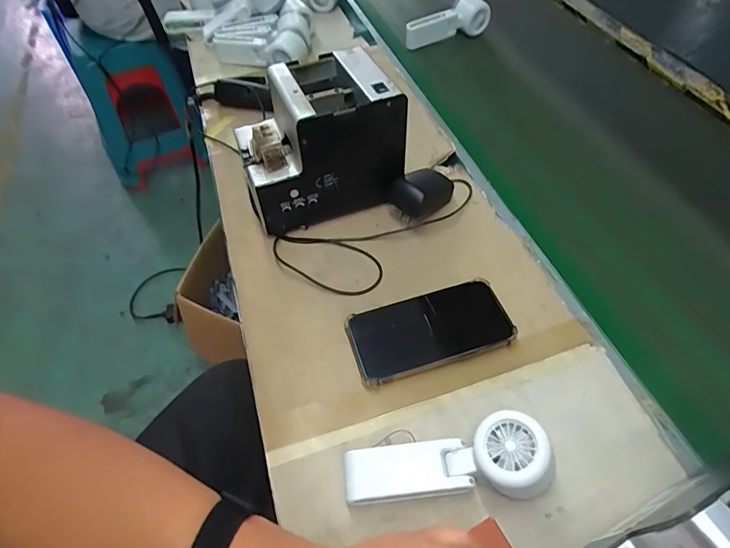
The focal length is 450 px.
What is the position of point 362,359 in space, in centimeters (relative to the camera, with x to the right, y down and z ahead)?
(-0.2, 8.3, 43.7)

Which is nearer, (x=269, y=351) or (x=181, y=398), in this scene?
(x=269, y=351)

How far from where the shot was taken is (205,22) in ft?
3.083

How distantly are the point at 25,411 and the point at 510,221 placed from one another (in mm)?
512

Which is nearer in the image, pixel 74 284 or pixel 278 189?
pixel 278 189

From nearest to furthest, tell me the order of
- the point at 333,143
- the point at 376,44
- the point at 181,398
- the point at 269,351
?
the point at 269,351 < the point at 333,143 < the point at 181,398 < the point at 376,44

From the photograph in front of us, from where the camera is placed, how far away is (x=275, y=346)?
1.488 ft

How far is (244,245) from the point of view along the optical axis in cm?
54.6

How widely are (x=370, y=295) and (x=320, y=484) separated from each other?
8.06 inches

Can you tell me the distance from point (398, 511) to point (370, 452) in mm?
51

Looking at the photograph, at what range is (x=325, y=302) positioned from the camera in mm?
500

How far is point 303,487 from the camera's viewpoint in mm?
379

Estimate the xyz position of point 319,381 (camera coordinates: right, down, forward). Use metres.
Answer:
(-0.044, 0.105, 0.441)

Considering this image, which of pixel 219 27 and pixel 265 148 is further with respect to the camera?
pixel 219 27

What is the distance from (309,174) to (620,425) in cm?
40.0

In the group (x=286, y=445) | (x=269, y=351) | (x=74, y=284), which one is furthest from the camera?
(x=74, y=284)

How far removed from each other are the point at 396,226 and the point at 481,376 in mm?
214

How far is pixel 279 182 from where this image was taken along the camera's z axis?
502 millimetres

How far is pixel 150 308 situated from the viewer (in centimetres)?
144.2

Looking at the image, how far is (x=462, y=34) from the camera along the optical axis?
2.977ft

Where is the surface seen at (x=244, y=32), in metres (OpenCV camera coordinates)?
(-0.233, -0.463, 0.866)

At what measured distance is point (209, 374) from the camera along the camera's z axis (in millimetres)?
594

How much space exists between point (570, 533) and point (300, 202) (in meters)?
0.413
